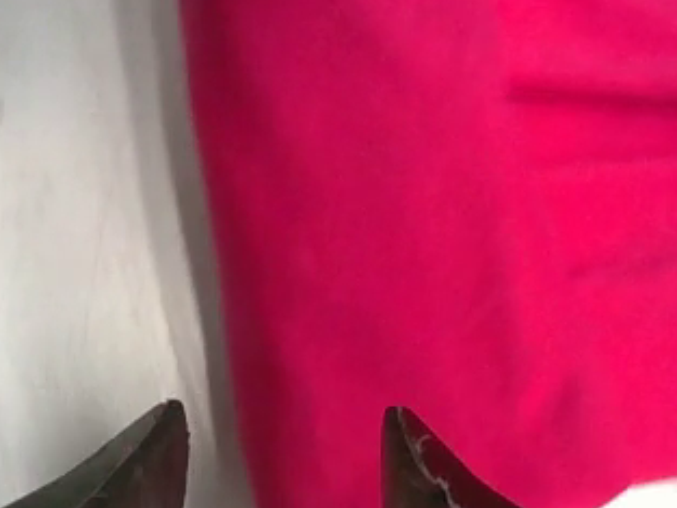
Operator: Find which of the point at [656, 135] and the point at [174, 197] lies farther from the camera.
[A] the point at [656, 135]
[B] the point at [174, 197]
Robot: [A]
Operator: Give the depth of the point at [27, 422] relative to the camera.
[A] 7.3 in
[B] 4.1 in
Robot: [A]
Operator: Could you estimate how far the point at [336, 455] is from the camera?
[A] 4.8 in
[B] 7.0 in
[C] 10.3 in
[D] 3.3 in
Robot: [B]
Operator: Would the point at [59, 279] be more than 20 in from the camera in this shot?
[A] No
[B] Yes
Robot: [A]
